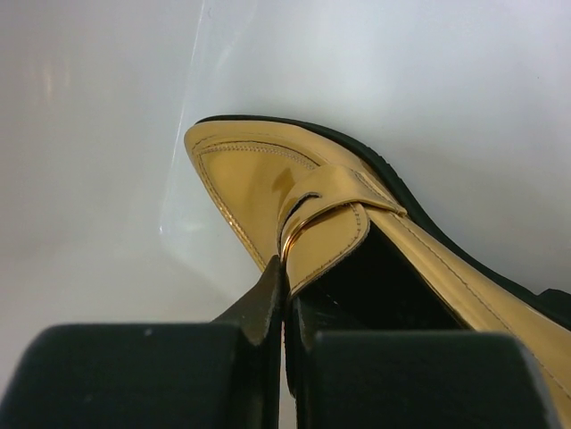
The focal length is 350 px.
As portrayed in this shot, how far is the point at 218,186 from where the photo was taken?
20.3 cm

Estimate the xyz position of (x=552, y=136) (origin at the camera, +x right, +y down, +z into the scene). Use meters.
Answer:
(0.110, -0.033, 0.145)

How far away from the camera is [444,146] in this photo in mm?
169

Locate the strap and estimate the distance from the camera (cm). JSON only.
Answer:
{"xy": [286, 268], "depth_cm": 11.7}

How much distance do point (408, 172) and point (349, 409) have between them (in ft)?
0.541

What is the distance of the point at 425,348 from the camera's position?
3.2 centimetres

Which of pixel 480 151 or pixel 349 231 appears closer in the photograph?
pixel 349 231

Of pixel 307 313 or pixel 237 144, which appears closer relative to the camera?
pixel 307 313

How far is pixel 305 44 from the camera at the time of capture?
8.15 inches

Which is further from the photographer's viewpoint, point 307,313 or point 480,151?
point 480,151

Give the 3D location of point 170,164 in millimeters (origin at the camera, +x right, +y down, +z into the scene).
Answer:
(-98, -43, 287)

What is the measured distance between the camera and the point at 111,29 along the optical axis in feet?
0.692

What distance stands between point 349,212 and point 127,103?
0.195 metres

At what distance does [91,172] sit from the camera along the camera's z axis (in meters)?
0.239

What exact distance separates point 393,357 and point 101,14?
24.7cm

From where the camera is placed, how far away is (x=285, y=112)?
219 millimetres

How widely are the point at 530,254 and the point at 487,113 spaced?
0.065 m

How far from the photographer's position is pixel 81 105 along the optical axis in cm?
21.7

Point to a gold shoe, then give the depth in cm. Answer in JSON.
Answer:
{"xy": [268, 180], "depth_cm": 17.7}
